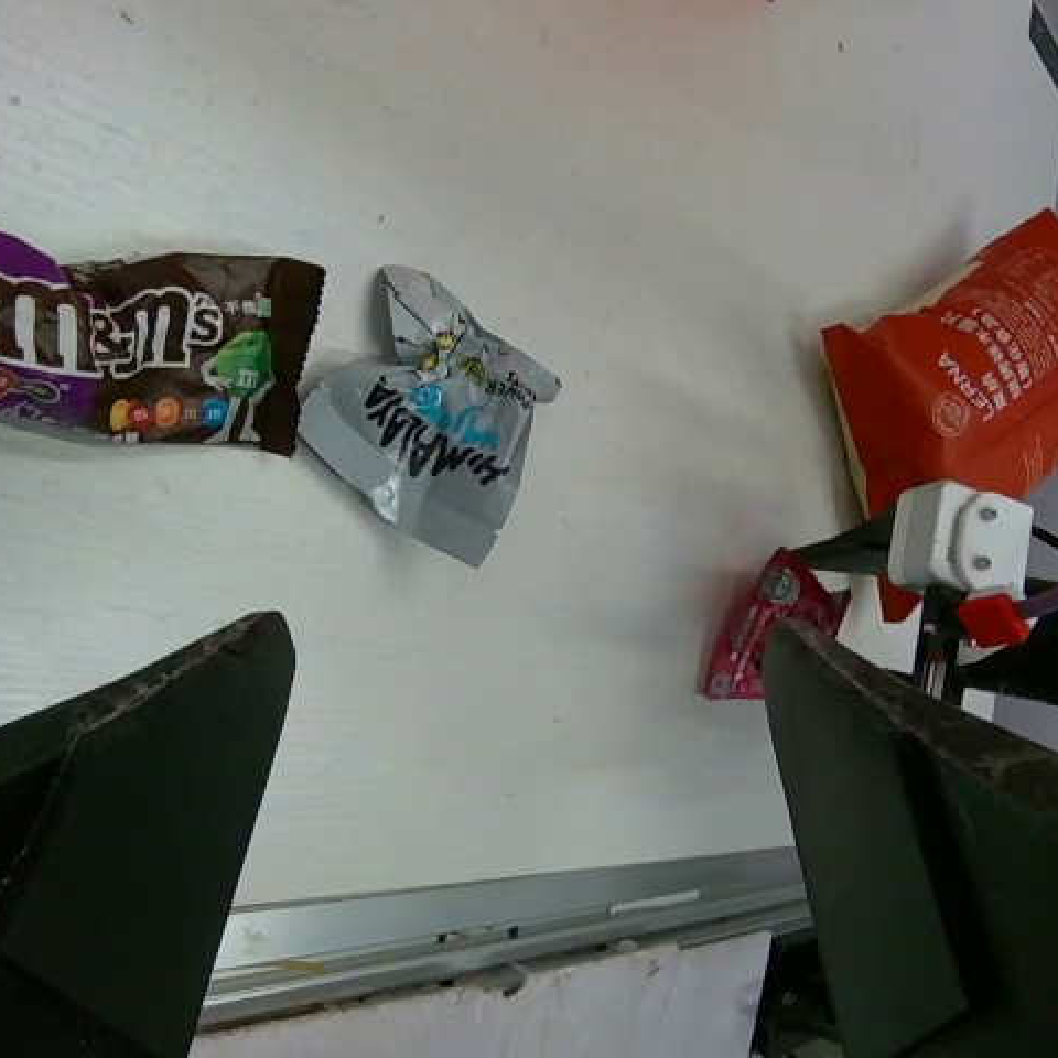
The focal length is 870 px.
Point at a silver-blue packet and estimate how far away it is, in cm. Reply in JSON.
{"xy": [426, 419], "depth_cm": 30.9}
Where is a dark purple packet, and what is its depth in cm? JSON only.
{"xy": [73, 342], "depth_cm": 21.6}
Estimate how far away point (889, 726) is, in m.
0.094
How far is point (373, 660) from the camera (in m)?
0.320
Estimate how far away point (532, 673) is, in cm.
37.4
